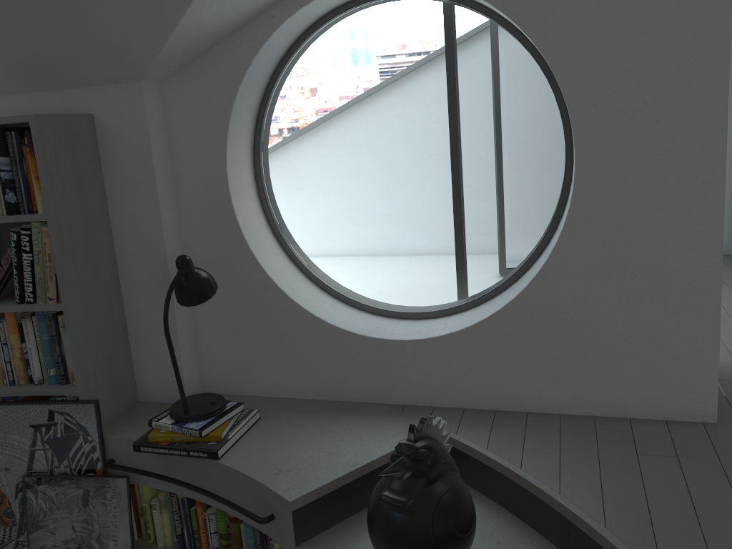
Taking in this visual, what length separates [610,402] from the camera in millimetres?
2528

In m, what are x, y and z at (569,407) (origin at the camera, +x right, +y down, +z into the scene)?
(0.83, 0.62, 2.58)

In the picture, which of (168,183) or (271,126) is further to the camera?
(271,126)

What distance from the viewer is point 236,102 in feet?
9.02

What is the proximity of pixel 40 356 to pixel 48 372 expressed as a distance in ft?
0.26

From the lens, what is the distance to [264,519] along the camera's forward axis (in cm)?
221

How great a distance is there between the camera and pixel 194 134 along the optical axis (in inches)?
111

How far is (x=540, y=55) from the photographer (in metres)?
2.57

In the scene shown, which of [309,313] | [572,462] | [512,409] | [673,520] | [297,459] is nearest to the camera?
[673,520]

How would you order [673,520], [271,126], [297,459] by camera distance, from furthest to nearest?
[271,126] > [297,459] > [673,520]

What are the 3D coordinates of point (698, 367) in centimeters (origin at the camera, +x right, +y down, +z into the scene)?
(126, 43, 240)

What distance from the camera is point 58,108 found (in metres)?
2.82

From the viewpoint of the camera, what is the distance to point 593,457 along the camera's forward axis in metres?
2.25

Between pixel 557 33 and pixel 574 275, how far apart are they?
2.98 feet

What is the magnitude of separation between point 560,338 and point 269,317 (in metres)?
1.27

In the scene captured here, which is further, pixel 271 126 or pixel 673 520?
pixel 271 126

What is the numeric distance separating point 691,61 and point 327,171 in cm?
2125

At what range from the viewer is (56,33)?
2437 millimetres

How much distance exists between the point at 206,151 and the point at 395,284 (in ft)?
63.7

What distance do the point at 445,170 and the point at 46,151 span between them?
20.8 meters

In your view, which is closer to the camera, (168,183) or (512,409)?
(512,409)

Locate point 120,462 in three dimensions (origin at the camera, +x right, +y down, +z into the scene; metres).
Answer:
(-1.05, 0.89, 2.72)

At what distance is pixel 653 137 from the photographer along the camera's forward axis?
2.28 meters
